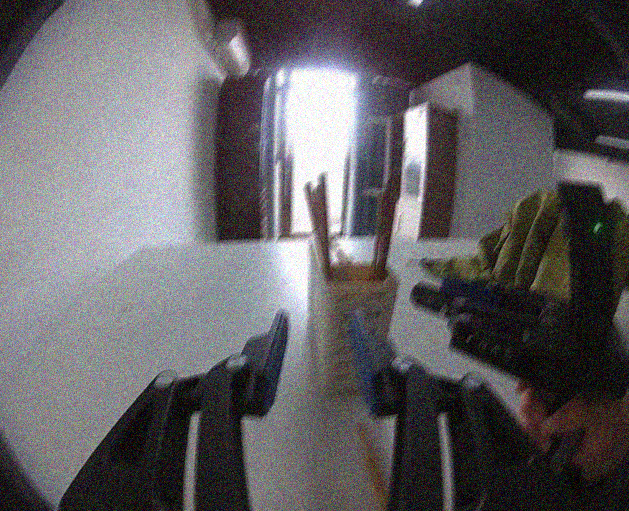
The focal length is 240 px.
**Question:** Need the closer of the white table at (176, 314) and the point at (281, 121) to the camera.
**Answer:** the white table at (176, 314)

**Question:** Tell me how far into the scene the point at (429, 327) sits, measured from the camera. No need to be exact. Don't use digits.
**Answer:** forty-three centimetres

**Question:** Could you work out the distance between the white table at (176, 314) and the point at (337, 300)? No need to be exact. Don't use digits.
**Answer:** thirty-eight centimetres

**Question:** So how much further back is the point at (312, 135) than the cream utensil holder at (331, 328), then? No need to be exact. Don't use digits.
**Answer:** two hundred eighty-one centimetres

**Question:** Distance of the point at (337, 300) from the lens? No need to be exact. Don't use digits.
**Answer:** twenty-three centimetres

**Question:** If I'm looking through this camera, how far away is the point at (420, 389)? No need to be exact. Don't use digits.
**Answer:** seven centimetres

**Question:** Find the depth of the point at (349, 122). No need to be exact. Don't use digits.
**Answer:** two hundred ninety-three centimetres

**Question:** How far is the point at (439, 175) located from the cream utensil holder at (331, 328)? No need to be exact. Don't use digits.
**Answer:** two hundred forty-two centimetres

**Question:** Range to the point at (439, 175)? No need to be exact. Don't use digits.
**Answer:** two hundred thirteen centimetres

